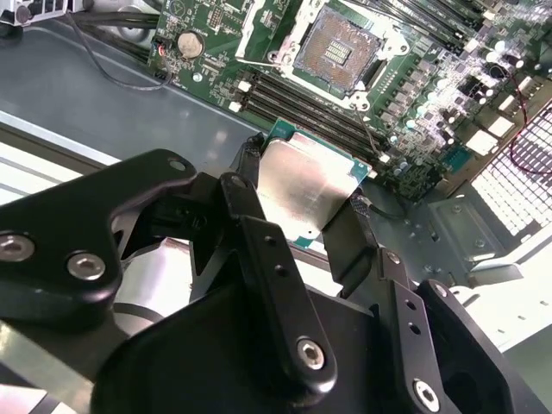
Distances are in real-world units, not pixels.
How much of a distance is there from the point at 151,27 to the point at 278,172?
0.755 feet

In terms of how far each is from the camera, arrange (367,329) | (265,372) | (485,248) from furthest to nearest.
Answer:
(485,248)
(367,329)
(265,372)

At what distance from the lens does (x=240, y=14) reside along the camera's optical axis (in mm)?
273

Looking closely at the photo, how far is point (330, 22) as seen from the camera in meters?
0.271

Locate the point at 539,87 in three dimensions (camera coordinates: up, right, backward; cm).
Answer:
(9.8, 22.0, -28.1)

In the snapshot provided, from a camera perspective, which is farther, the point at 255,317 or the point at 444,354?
the point at 444,354

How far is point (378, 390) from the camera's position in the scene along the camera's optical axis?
0.072 meters

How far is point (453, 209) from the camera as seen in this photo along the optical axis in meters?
0.297

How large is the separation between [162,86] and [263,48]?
0.299ft

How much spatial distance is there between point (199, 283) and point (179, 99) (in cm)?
23.8

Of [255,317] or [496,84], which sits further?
[496,84]

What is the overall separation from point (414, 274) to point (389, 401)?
8.55 inches

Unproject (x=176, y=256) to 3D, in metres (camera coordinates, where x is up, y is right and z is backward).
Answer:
(-0.066, -0.127, -0.440)

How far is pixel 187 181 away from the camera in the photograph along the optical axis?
0.102 metres

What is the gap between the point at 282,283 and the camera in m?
0.076

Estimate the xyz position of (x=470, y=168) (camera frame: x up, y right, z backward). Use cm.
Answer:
(3.5, 18.4, -31.9)

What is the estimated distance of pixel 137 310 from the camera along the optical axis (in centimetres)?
37.4

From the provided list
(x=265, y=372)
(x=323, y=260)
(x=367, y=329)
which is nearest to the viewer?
(x=265, y=372)

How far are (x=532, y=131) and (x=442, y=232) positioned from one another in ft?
0.360

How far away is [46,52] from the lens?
0.252m

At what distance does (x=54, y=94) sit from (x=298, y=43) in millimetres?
184

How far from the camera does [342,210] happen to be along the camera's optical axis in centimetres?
15.1

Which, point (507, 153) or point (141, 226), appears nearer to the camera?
point (141, 226)
